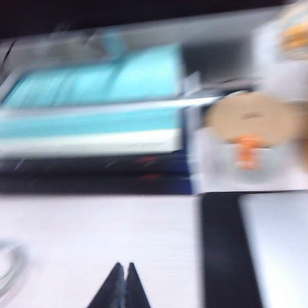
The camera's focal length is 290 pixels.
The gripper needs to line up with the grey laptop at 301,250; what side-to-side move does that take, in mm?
right by 145 mm
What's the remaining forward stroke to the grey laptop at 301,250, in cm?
12.9 cm
